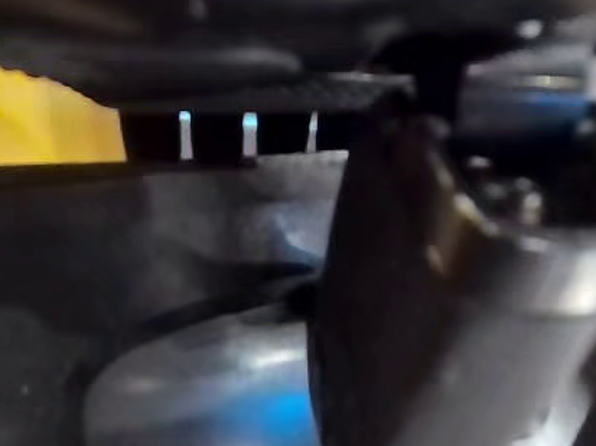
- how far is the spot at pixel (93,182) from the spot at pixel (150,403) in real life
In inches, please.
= 2.2
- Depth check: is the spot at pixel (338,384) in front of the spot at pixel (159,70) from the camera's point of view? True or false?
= false
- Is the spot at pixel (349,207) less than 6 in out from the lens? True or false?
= true
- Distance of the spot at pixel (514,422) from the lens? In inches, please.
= 2.5
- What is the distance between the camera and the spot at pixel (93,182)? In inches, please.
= 3.6
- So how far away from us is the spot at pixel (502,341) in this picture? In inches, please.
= 2.2
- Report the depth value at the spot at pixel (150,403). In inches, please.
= 4.1
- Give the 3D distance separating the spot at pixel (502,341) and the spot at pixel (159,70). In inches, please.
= 2.2
